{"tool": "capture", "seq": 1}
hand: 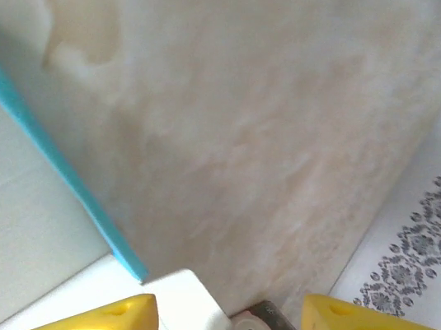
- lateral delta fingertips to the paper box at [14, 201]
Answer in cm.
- Left by 8.7 cm.
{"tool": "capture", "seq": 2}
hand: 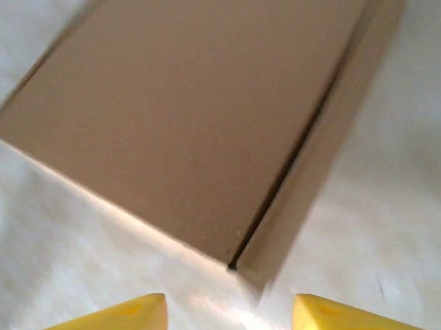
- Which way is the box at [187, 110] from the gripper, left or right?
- Left.
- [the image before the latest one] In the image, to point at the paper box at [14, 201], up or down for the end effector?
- Up.
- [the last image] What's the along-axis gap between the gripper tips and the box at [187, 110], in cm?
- 5.2 cm.
